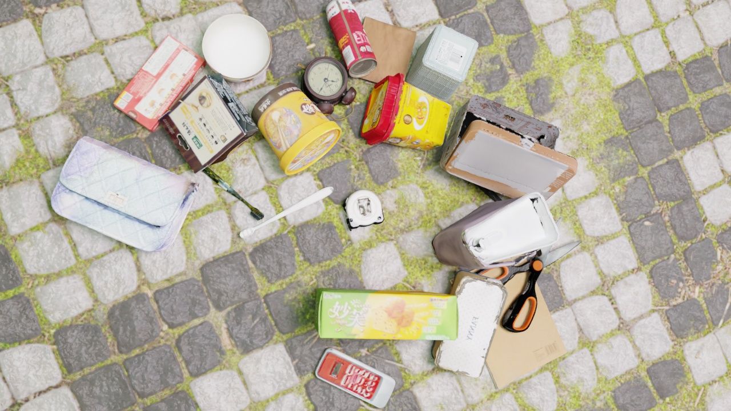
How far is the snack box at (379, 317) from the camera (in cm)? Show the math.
Opposite edges: (317, 313), (458, 316)
Physical size ≈ 22.6 cm
Size in the image = sqrt((458 - 317)^2 + (316 - 313)^2) = 141 px
Focal length ≈ 520 px
Depth = focal length * physical size / size in the image = 520 * 22.6 / 141 = 83.3 cm
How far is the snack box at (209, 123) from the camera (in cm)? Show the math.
Opposite edges: (185, 93), (228, 154)
Physical size ≈ 12.2 cm
Size in the image = sqrt((228 - 185)^2 + (154 - 93)^2) = 75 px
Depth = focal length * physical size / size in the image = 520 * 12.2 / 75 = 84.6 cm
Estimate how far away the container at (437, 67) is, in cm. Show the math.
Opposite edges: (456, 31), (427, 93)
Physical size ≈ 12.0 cm
Size in the image = sqrt((456 - 427)^2 + (93 - 31)^2) = 68 px
Depth = focal length * physical size / size in the image = 520 * 12.0 / 68 = 91.8 cm
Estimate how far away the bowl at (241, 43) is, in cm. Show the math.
Opposite edges: (201, 47), (272, 47)
Physical size ≈ 12.0 cm
Size in the image = 272 - 201 = 71 px
Depth = focal length * physical size / size in the image = 520 * 12.0 / 71 = 87.9 cm
